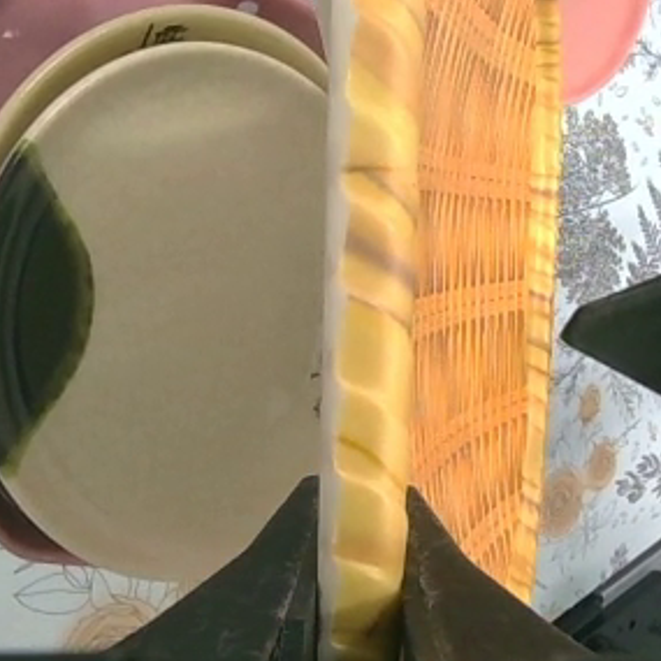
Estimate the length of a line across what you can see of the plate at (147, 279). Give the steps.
Real size ≈ 13.9 cm
Edge pixels: (137, 577), (151, 48)
Size in pixels = sqrt((151 - 137)^2 + (577 - 48)^2) = 529 px
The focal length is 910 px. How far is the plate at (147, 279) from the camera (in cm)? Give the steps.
Depth = focal length * real size / size in pixels = 910 * 13.9 / 529 = 23.9 cm
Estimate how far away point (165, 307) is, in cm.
26.0
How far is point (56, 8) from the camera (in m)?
0.25
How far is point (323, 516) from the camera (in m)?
0.10
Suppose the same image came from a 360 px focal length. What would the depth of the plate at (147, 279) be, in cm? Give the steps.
Depth = focal length * real size / size in pixels = 360 * 13.9 / 529 = 9.5 cm
